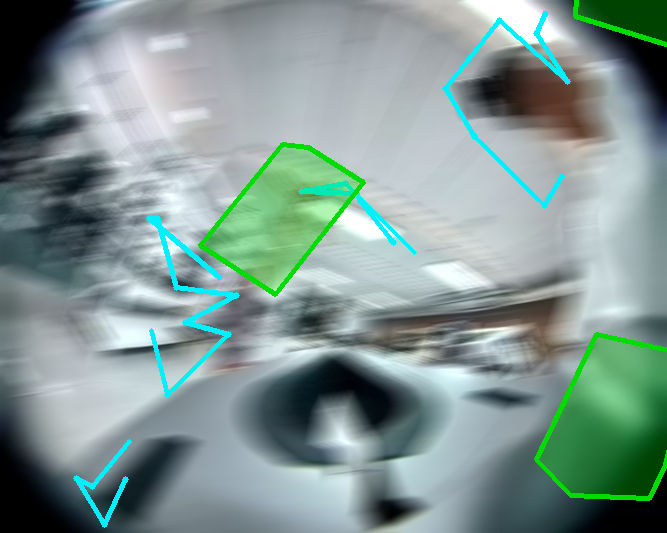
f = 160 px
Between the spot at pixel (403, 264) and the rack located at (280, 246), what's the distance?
3.34 m
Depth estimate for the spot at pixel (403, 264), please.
3.42 m
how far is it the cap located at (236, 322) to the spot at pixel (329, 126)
1.96 m
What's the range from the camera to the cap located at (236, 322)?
0.44 m
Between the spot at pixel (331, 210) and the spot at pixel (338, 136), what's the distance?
0.93 m
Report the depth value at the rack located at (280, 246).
0.62 m
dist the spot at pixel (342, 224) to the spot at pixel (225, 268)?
2.40 m
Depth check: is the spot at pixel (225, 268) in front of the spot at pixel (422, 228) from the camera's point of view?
Nope
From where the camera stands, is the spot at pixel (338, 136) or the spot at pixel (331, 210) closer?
The spot at pixel (338, 136)
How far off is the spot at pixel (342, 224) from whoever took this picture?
2.92 m
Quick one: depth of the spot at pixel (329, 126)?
1.37 m
